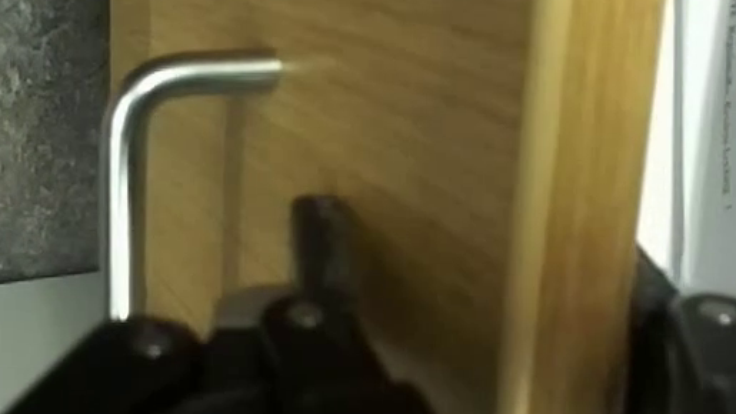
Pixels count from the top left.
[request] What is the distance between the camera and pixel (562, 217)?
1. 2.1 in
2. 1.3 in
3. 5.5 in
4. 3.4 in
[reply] 3
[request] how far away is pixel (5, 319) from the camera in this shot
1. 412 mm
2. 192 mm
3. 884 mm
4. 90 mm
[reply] 3
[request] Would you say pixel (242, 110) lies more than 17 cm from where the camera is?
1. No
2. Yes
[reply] 2
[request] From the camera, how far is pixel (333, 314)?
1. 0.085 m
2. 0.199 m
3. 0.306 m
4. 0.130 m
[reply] 4
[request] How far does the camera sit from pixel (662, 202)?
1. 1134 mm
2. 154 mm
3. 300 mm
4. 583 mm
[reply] 3
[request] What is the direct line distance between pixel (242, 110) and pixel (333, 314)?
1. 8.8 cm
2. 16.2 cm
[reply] 1
